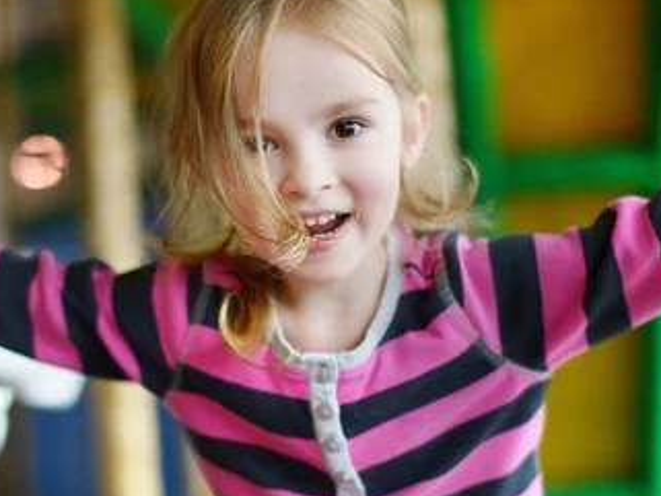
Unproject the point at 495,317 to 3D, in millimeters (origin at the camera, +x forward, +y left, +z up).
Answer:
(777, -116, -49)

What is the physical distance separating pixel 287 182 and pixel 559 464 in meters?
1.35

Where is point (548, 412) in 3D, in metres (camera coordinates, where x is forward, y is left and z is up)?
(1.92, -0.38, -0.29)

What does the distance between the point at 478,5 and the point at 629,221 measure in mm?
1077

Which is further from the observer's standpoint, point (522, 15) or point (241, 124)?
point (522, 15)

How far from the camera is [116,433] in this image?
1.53 metres

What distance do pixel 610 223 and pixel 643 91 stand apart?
1130 mm

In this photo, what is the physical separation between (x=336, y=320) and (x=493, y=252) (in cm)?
12

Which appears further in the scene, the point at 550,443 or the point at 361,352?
the point at 550,443

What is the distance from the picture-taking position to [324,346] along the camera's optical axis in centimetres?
80

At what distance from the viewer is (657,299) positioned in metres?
0.72

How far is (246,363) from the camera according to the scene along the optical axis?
2.60 feet

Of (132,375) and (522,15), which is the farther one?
(522,15)

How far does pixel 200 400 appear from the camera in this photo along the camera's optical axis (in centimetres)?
81

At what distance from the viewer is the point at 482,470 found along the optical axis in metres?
0.80

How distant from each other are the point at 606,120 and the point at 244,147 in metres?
1.23

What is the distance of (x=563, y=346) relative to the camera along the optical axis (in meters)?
0.77

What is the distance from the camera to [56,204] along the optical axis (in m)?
3.36

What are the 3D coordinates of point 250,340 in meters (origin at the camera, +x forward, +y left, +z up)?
(0.79, 0.06, -0.07)

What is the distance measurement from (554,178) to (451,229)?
0.99 meters

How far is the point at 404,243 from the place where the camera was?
0.85 metres
